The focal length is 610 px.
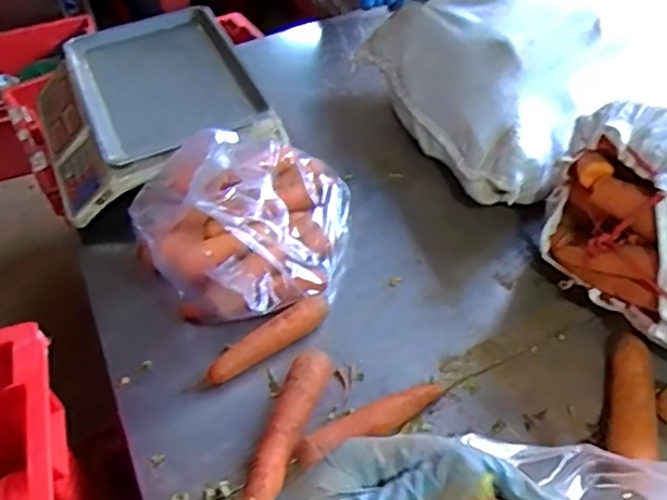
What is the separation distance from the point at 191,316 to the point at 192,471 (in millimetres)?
195

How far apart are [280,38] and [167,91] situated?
0.33m

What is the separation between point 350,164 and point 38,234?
133.5 cm

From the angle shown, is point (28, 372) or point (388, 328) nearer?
point (28, 372)

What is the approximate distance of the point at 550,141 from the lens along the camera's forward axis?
75.9cm

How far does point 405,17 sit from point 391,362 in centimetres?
52.7

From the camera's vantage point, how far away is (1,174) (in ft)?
6.68

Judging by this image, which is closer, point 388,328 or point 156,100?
point 388,328

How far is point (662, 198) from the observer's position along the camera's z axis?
0.56 meters

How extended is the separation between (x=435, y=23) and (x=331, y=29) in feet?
1.24

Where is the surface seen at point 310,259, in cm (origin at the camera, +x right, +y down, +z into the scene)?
(-2.9, 1.1, 76.4)

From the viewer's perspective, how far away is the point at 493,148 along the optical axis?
2.549 ft

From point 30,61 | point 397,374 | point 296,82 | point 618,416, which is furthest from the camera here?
point 30,61

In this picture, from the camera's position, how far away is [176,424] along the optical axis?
69.0 centimetres

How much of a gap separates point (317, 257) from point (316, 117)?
0.36 meters

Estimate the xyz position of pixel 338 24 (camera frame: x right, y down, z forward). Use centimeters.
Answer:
(1.0, -44.6, 121.5)

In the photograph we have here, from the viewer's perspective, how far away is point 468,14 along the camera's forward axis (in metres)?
0.87

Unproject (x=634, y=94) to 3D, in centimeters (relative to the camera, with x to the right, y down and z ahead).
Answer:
(35.8, -18.5, 72.9)

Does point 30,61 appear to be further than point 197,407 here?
Yes

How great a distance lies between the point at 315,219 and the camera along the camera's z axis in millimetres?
791

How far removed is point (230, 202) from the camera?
2.283 ft

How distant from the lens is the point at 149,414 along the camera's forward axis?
700mm

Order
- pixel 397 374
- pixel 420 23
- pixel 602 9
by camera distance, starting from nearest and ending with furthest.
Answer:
pixel 397 374 < pixel 602 9 < pixel 420 23
